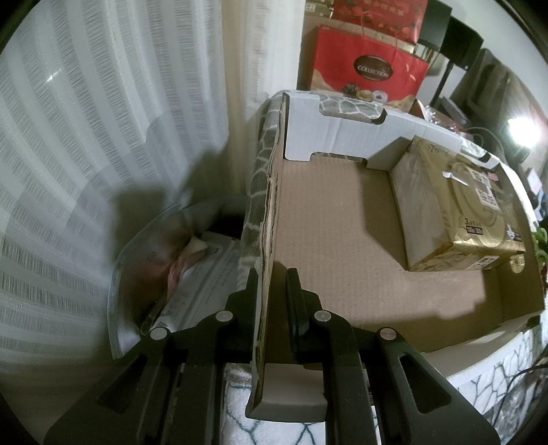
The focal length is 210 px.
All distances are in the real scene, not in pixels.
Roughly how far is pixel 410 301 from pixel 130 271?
0.384 meters

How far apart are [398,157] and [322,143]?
7.4 centimetres

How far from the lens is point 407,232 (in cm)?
14.3

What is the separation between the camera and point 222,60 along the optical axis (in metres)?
0.208

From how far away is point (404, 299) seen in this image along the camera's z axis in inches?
4.89

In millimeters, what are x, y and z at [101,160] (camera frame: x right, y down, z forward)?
(-199, -72, 181)

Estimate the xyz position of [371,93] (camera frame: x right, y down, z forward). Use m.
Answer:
(0.280, -0.371, 0.488)

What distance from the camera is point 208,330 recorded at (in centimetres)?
6.6

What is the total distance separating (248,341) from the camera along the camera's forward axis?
2.60 inches

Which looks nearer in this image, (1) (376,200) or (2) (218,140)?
(1) (376,200)

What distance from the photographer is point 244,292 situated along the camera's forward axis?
0.082m

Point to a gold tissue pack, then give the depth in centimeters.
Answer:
(458, 205), 10.0 centimeters

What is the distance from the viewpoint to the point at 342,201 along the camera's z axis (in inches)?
6.18

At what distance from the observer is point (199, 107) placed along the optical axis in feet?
0.820

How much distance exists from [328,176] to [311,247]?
6.2 centimetres

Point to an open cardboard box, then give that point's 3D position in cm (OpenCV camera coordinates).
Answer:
(267,240), at (-0.3, 0.8, 9.3)

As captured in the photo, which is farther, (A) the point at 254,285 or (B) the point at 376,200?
(B) the point at 376,200

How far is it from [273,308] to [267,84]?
0.887 feet

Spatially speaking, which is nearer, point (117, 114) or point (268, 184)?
point (268, 184)
